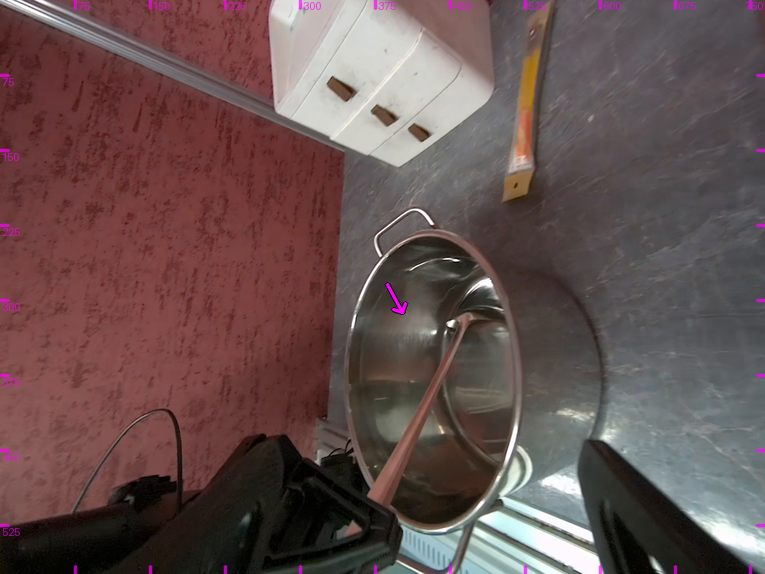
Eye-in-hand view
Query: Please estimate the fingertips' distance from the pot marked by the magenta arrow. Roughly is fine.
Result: I estimate 37 cm.
